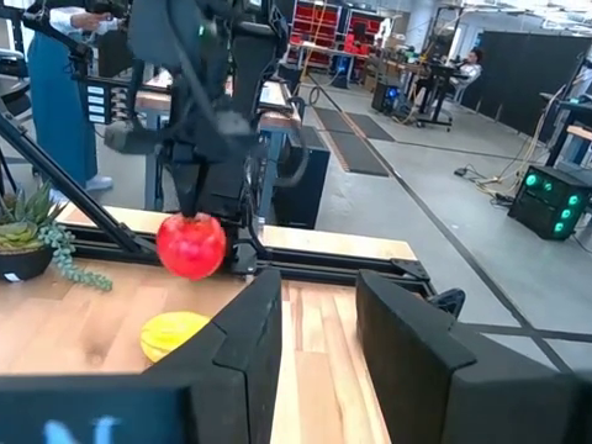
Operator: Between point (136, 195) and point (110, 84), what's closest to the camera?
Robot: point (110, 84)
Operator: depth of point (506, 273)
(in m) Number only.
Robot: 2.6
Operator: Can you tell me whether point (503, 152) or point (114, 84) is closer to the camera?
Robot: point (114, 84)
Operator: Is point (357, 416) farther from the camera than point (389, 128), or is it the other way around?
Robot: point (389, 128)
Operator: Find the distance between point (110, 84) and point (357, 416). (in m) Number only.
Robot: 1.8
